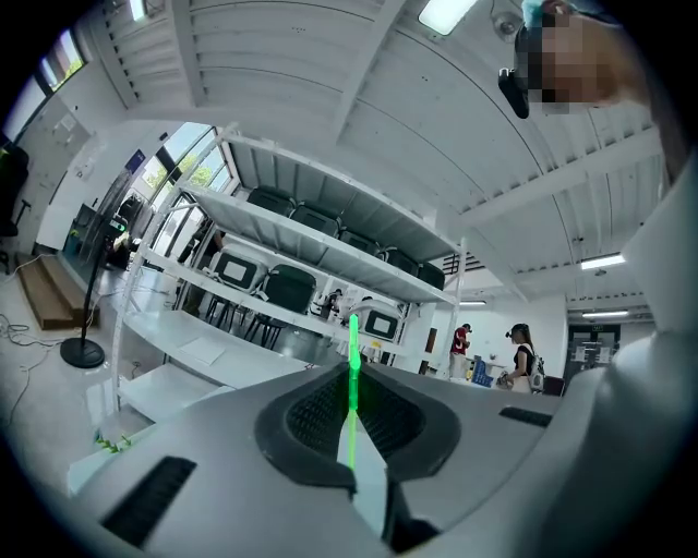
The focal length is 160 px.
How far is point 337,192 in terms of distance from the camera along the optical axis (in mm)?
1098

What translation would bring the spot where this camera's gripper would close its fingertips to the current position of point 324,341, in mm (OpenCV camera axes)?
(-725, 1719, 4382)

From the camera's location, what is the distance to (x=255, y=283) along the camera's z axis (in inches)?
33.52

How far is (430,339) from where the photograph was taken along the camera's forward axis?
3.825m

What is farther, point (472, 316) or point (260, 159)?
point (472, 316)

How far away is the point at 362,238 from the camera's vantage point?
1.071 metres

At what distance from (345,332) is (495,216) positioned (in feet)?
7.338

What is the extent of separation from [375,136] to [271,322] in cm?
256.2

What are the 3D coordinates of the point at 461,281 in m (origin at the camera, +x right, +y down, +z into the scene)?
(0.881, 0.016, 1.149)

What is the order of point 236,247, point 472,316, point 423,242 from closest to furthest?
point 236,247 < point 423,242 < point 472,316

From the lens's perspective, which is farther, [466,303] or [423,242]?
[466,303]

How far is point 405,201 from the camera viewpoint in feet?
6.343

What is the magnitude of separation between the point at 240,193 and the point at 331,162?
3.339ft

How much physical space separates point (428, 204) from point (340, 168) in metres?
1.154

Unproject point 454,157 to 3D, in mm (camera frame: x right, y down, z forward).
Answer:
(1129, -1324, 1357)

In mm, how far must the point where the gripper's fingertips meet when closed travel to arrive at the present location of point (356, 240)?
1001

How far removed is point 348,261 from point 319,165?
25.21 inches

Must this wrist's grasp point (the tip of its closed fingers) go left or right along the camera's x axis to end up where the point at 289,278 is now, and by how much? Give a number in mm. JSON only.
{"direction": "left", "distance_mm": 362}

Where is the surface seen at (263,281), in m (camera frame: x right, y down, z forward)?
(-0.499, 0.012, 0.888)

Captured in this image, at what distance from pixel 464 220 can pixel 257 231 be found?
2486 millimetres

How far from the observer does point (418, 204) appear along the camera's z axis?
6.255ft

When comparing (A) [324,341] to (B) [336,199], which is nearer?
(B) [336,199]

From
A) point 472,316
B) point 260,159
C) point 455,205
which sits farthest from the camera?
point 472,316

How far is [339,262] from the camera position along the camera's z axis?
1.142 meters

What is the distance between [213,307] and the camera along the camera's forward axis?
222.0cm

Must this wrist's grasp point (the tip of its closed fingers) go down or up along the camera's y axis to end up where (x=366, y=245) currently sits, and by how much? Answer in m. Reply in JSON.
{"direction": "up", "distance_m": 0.280}

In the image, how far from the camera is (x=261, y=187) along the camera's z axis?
87.5cm
